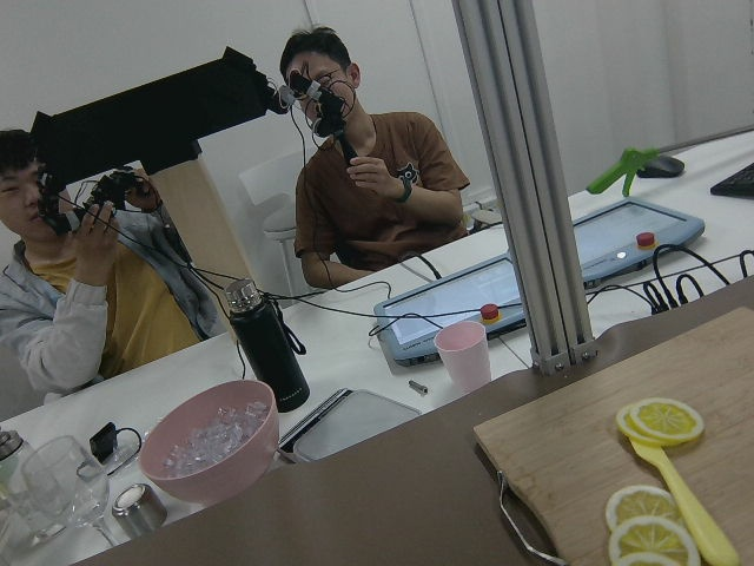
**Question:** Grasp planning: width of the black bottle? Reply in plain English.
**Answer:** From the image, the width of the black bottle is estimated at 0.065 metres.

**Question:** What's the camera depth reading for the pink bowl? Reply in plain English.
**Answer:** The distance between the lens and the pink bowl is 0.670 metres.

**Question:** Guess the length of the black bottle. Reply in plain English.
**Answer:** In the real world, the longest dimension of the black bottle is about 0.232 metres.

